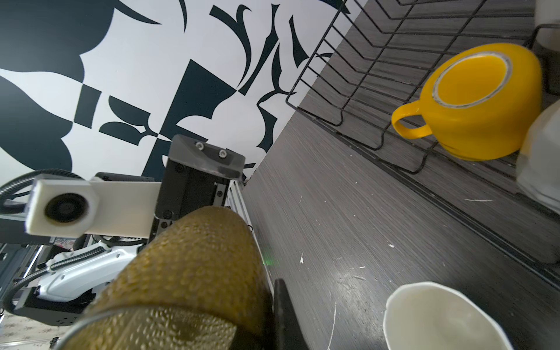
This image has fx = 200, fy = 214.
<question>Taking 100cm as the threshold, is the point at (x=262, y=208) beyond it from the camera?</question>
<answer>no</answer>
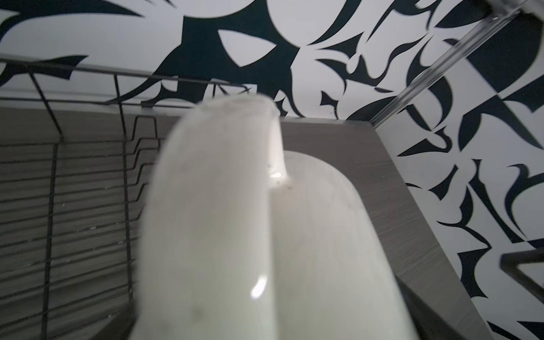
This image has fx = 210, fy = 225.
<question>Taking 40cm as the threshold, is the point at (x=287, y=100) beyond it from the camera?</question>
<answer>yes</answer>
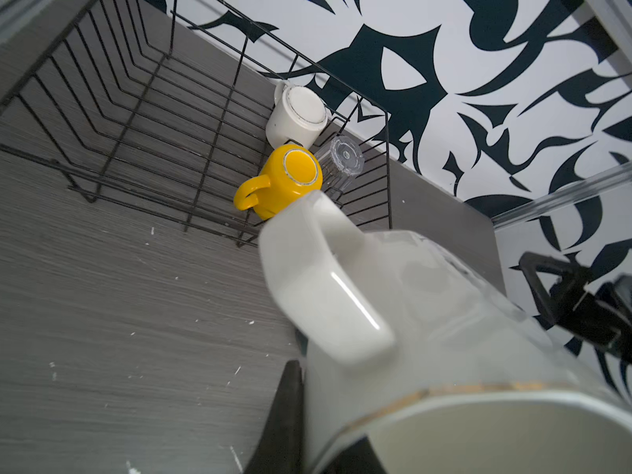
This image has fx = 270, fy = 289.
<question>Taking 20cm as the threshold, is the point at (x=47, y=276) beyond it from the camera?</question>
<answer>yes</answer>
